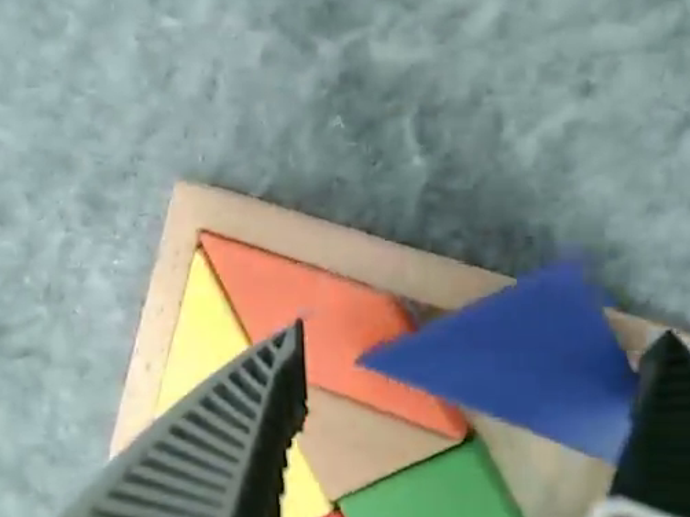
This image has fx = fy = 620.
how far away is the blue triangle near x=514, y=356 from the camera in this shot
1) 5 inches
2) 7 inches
1)

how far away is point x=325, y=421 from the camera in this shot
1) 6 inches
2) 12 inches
1)

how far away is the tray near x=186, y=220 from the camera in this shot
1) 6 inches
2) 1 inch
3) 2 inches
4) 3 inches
1)

